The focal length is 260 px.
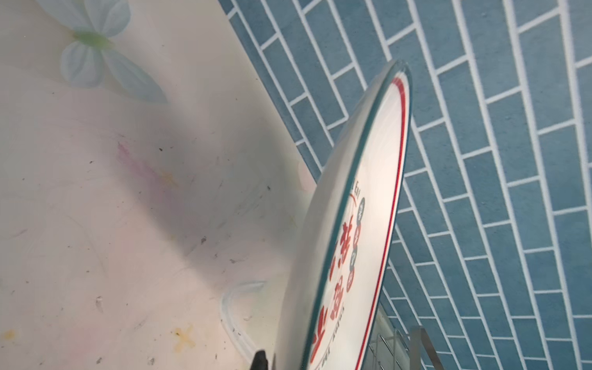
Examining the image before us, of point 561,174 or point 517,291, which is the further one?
point 517,291

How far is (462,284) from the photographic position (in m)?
0.524

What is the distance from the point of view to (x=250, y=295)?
11.02 inches

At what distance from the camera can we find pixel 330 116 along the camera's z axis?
0.452m

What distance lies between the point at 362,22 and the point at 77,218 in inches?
15.14

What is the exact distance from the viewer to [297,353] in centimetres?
5.8

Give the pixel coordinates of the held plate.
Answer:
[351,237]

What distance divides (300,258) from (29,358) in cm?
18.7

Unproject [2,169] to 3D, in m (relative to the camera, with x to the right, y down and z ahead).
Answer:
(-0.182, -0.009, 0.149)

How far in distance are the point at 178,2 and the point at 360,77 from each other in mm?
258

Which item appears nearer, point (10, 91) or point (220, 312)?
point (10, 91)

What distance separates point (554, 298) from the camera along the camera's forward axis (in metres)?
0.478

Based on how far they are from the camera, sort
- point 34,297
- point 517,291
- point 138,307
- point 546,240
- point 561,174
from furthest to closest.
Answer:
1. point 517,291
2. point 546,240
3. point 561,174
4. point 138,307
5. point 34,297

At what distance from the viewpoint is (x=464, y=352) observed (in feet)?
2.012

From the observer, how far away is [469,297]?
0.533 metres

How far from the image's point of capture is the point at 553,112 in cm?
35.9

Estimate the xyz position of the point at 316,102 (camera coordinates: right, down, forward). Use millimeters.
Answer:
(31, -123, 447)

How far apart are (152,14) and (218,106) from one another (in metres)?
0.107
